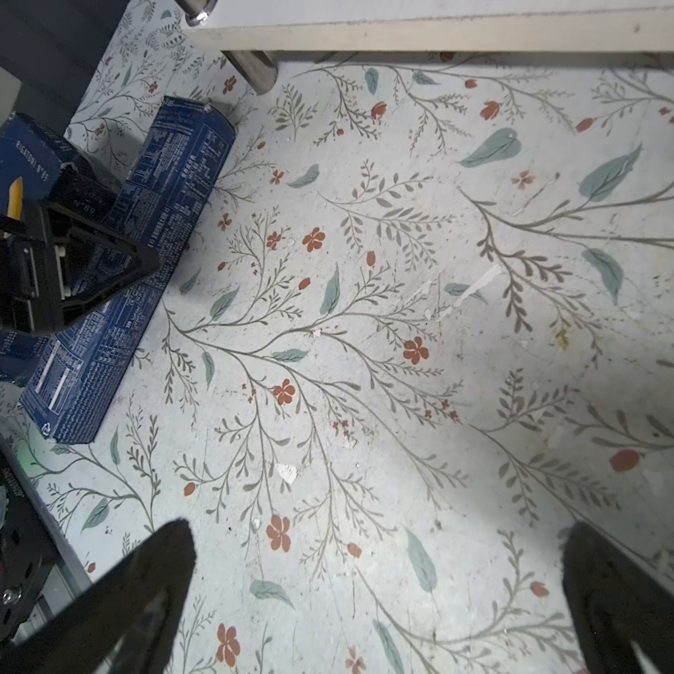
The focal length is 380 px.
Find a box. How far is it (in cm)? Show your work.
Location: (163, 197)
Edge pixels: (47, 437), (207, 104)
Apparent size = √((207 - 47)² + (437 - 104)²) = 369 px
True size ≈ 26.4 cm
Depth = focal length · true size / apparent size = 380 · 26.4 / 369 = 27.2 cm
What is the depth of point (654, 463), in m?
0.149
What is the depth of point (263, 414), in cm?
23.7
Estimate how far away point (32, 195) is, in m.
0.313
